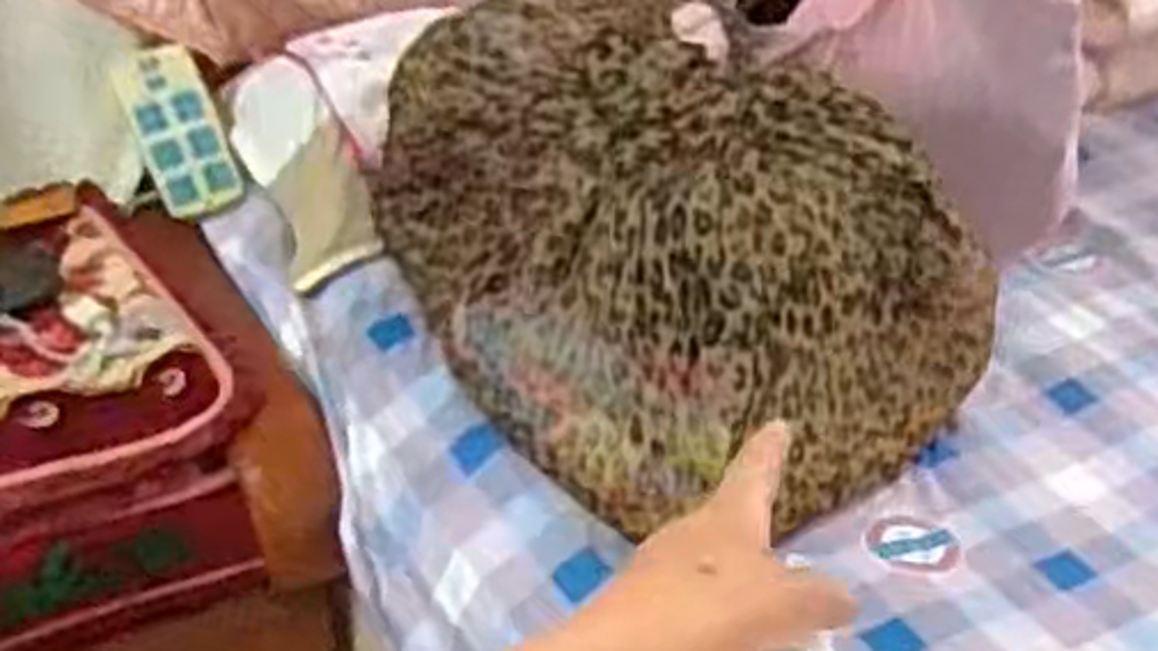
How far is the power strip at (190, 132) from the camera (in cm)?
176.0
